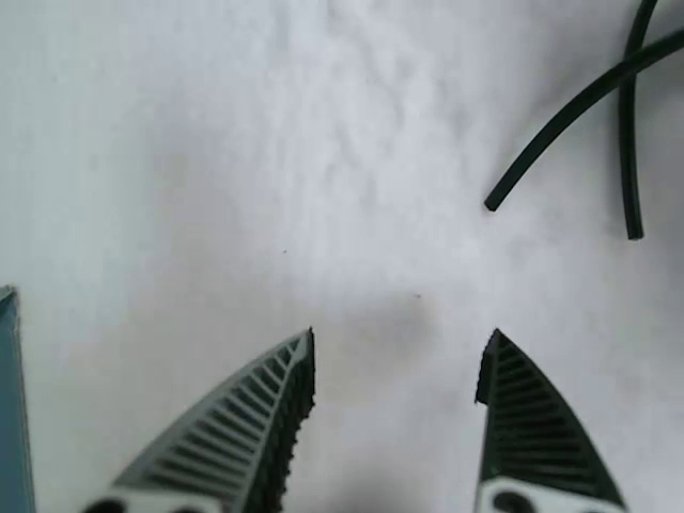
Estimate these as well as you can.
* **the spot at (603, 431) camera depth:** 13.0 centimetres
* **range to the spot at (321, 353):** 15.0 centimetres
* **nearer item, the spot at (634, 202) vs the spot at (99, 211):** The spot at (634, 202)
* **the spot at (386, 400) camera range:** 14.4 centimetres
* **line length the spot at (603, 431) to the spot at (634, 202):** 6.1 centimetres
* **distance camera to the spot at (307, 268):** 15.1 centimetres
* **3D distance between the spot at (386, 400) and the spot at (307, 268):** 4.6 centimetres
